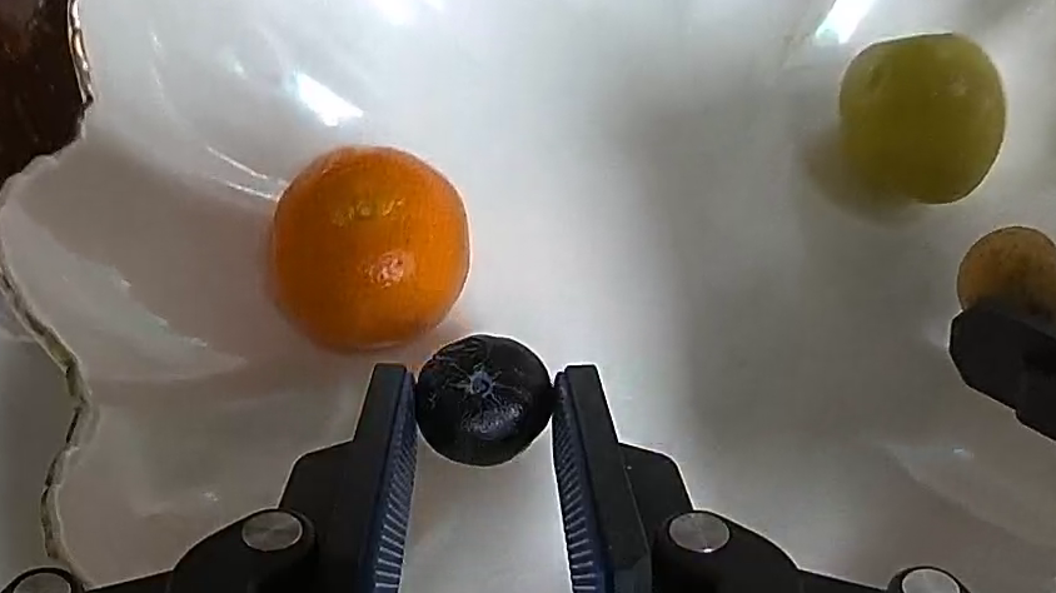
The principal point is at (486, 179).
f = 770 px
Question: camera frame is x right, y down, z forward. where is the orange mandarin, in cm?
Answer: -2.3, 1.1, 15.6

